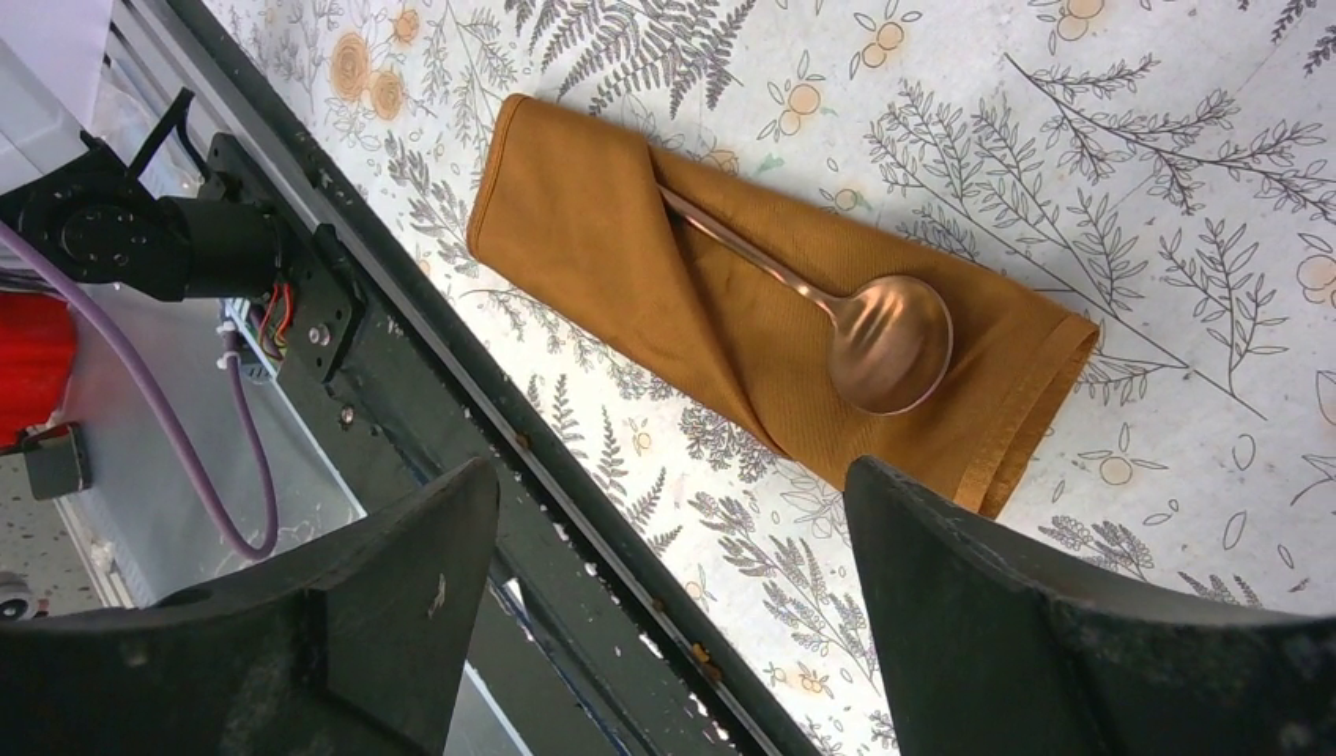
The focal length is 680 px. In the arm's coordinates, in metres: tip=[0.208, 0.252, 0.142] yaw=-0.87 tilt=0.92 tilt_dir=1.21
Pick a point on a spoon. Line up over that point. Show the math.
Spoon: at (887, 361)
Where the gripper would land: (849, 406)
Error right in the image ≈ 0.015 m
Error up in the image ≈ 0.018 m
Image right, in the arm's axes = (cos(yaw), sin(yaw)) = (cos(-0.87), sin(-0.87)) = (0.645, -0.764)
Image up, in the arm's axes = (-sin(yaw), cos(yaw)) = (0.764, 0.645)
Move = error right × image right + error up × image up = 0.015 × (0.645, -0.764) + 0.018 × (0.764, 0.645) = (0.023, 0.000) m
Target = tip + move = (0.208, 0.252) + (0.023, 0.000) = (0.231, 0.252) m
Length of the move = √(0.023² + 0.000²) = 0.023 m
Already lined up (within 0.02 m)? 0.023 ≥ 0.02, so no
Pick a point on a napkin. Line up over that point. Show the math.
Napkin: at (577, 232)
Where the gripper would land: (849, 406)
Error right in the image ≈ -0.124 m
Error up in the image ≈ 0.070 m
Image right, in the arm's axes = (cos(yaw), sin(yaw)) = (cos(-0.87), sin(-0.87)) = (0.645, -0.764)
Image up, in the arm's axes = (-sin(yaw), cos(yaw)) = (0.764, 0.645)
Move = error right × image right + error up × image up = -0.124 × (0.645, -0.764) + 0.070 × (0.764, 0.645) = (-0.026, 0.140) m
Target = tip + move = (0.208, 0.252) + (-0.026, 0.140) = (0.182, 0.392) m
Length of the move = √((-0.026)² + 0.140²) = 0.142 m
Already lined up (within 0.02 m)? 0.142 ≥ 0.02, so no
